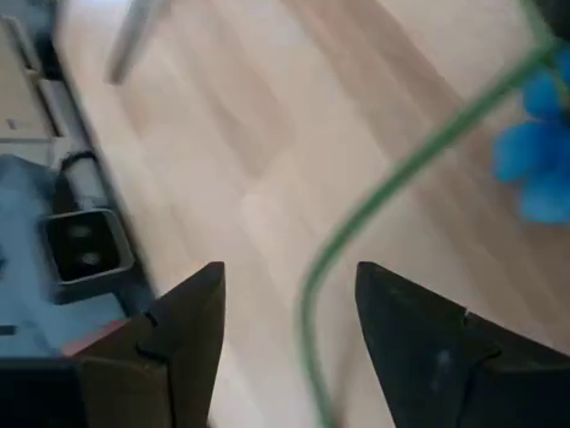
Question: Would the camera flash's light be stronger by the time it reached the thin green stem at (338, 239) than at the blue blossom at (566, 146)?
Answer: no

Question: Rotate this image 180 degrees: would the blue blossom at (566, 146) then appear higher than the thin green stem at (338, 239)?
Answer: no

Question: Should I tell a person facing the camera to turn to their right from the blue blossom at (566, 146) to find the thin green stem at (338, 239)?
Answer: yes

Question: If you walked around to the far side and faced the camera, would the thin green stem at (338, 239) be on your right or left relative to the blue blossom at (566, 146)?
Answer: right

